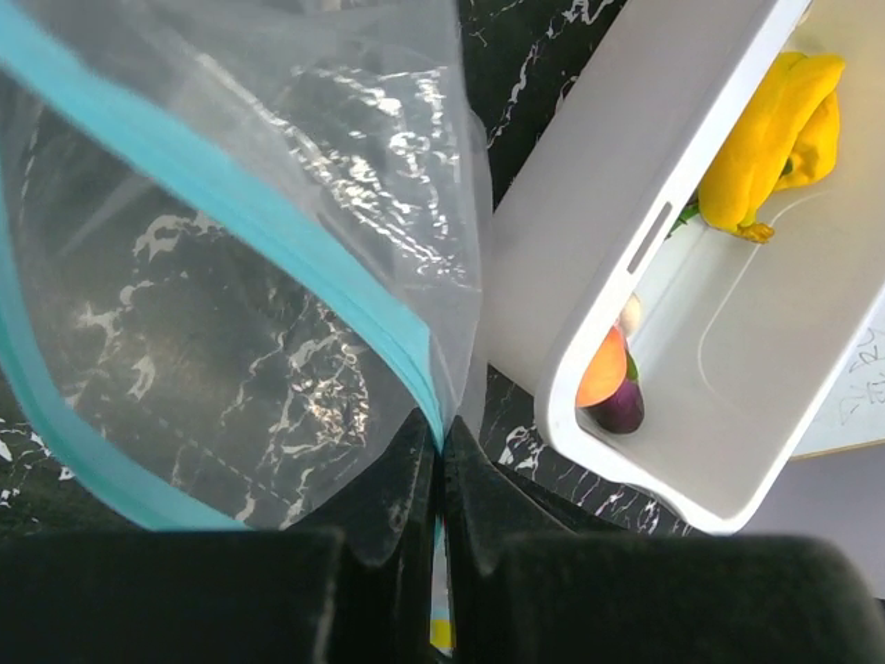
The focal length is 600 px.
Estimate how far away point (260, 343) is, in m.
0.343
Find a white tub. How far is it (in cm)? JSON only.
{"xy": [757, 310], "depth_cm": 53.0}
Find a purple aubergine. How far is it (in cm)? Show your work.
Position in the image: (618, 414)
Edge pixels: (601, 426), (642, 397)
Size in the image = √((642 − 601)² + (426 − 397)²) = 50 px
Real size ≈ 4.3 cm
Distance from the camera = focal length × real size / size in the image = 600 × 4.3 / 50 = 51.6 cm
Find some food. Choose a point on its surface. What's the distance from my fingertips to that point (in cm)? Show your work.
Where the fingertips would meet: at (439, 413), depth ≈ 14.9 cm
Food: at (602, 379), depth ≈ 41.6 cm
Forward = object depth − fingertip depth = 41.6 − 14.9 = 26.7 cm
Right of the fingertips ≈ 11.0 cm
Down from the fingertips ≈ 1.0 cm
Distance = √(forward² + right² + down²) = √(26.7² + 11.0² + 1.0²) = 28.9 cm
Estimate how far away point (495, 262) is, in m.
0.382
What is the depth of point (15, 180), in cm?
25.6
